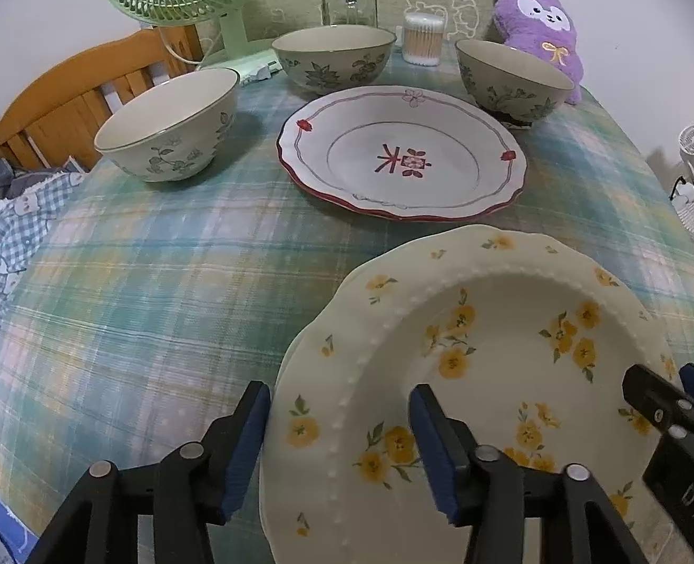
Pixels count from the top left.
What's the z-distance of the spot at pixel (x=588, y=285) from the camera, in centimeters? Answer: approx. 12.6 cm
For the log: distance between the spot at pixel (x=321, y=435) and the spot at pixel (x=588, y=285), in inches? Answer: approx. 5.5 in
